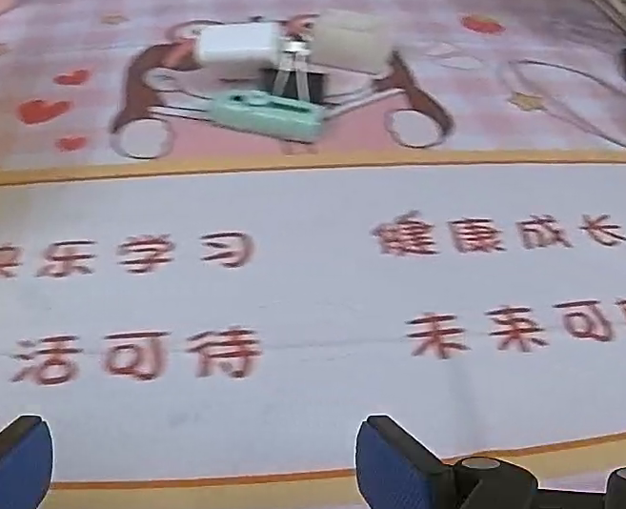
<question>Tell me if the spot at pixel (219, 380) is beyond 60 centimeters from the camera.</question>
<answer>no</answer>
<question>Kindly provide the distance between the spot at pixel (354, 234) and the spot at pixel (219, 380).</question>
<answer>10.7 centimeters</answer>
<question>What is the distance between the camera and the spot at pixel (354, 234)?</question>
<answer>33.8 centimeters</answer>
